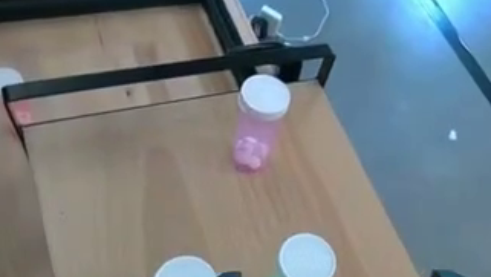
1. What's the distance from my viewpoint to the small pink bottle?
Approx. 26.4 centimetres
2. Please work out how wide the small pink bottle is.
Approx. 2.2 centimetres
